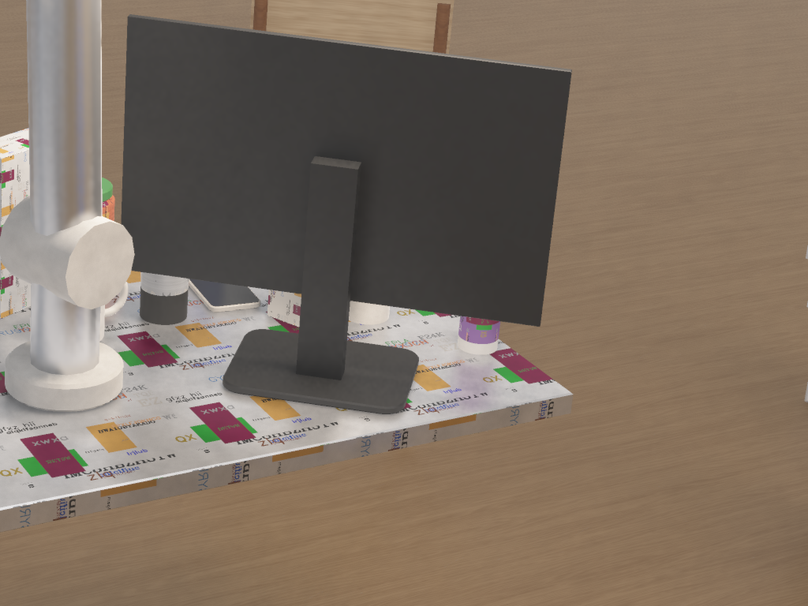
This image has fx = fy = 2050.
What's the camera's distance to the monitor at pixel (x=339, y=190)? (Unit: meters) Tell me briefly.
I'd say 2.36 m.

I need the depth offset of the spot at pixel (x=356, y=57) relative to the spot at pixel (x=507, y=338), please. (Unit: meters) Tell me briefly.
I'd say -2.42 m.

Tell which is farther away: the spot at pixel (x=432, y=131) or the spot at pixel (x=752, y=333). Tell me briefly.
Looks like the spot at pixel (x=752, y=333).

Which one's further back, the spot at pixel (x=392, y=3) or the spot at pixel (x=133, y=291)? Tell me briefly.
The farther one is the spot at pixel (x=392, y=3).

